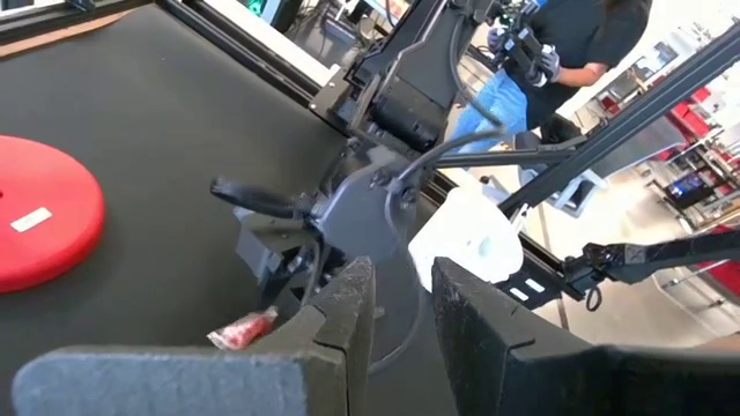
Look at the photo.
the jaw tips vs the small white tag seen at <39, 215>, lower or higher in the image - Lower
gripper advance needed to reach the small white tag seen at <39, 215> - 19.8cm
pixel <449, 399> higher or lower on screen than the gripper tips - Lower
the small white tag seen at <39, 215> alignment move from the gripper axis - Left: 29.4cm and down: 5.6cm
